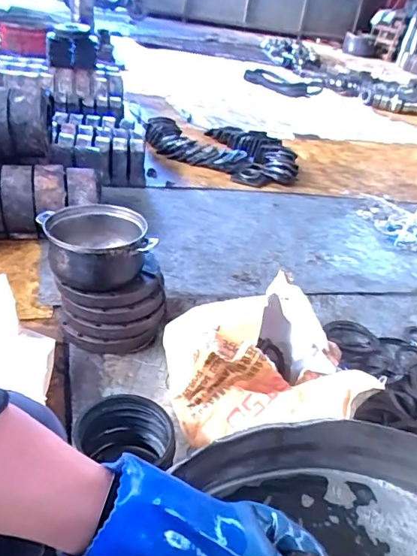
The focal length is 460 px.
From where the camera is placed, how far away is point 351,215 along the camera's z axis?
163.7cm

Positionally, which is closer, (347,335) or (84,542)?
(84,542)

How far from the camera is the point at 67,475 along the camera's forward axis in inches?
13.27

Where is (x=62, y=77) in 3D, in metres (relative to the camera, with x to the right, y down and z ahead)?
(-0.670, -0.921, 2.168)

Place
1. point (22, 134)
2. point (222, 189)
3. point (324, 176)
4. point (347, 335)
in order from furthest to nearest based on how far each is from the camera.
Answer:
1. point (324, 176)
2. point (222, 189)
3. point (22, 134)
4. point (347, 335)

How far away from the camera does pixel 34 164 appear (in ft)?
4.278

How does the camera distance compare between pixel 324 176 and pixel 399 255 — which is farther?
pixel 324 176

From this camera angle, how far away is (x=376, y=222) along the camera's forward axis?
161.3 cm

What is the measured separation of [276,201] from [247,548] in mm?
1446

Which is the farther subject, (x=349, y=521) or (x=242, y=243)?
(x=242, y=243)

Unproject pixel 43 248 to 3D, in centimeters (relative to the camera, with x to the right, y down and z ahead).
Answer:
(-45.5, -8.1, 128.7)

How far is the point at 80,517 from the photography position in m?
0.325

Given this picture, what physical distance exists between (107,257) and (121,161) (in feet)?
2.895

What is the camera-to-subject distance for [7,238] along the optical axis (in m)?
1.319

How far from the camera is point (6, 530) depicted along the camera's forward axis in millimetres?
323

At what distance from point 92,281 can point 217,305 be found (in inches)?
10.19

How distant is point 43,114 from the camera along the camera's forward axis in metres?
1.291

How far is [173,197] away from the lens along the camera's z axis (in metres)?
1.684

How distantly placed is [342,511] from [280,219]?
1.194 metres

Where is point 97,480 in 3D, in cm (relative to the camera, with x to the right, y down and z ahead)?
(-8.2, 15.0, 34.1)

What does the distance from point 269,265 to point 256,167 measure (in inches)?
24.32

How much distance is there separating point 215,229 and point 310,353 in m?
0.693

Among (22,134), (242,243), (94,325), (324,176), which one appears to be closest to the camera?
(94,325)
